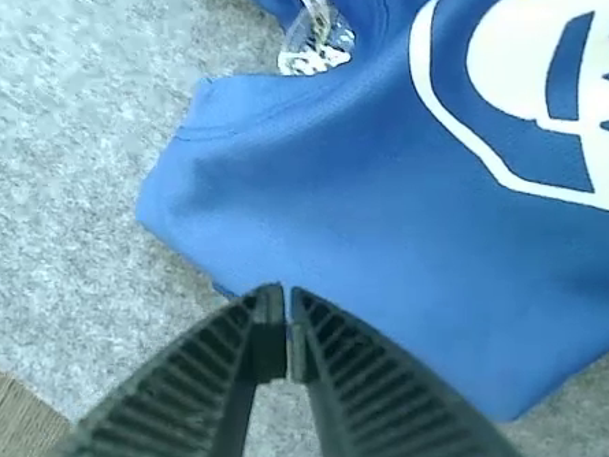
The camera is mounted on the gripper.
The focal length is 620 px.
Comparing the spot at pixel (x=574, y=402) with the blue shirt located at (x=487, y=185), the object at greater depth is the spot at pixel (x=574, y=402).
The estimated depth of the spot at pixel (x=288, y=182) from the camera is 19.8 centimetres.
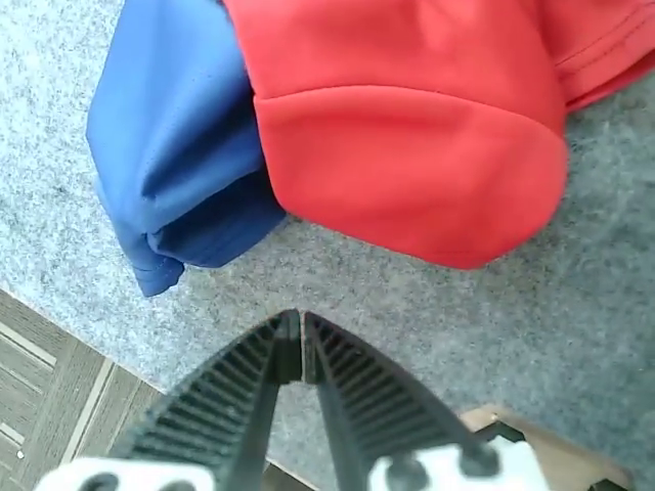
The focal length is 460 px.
Comparing the spot at pixel (x=603, y=238) with the blue shirt located at (x=169, y=144), the object at greater depth is the spot at pixel (x=603, y=238).
The estimated depth of the spot at pixel (x=377, y=188) from the camera is 15.3 centimetres.
